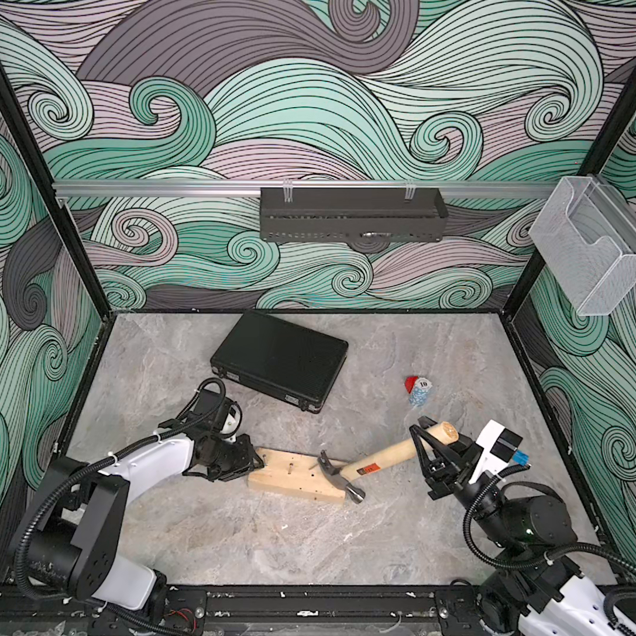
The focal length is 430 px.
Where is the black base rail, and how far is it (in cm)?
(358, 612), 76.1 cm
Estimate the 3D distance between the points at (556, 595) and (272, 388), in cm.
63.9
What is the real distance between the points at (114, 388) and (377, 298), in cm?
76.6
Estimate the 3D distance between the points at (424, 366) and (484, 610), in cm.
57.5
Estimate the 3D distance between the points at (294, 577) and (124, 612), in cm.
31.3
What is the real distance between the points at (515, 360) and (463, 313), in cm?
19.9
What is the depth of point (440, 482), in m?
0.623
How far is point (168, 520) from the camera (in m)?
0.859
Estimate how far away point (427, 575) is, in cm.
79.1
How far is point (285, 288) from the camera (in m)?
1.213
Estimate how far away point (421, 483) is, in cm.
90.4
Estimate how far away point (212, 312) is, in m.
1.243
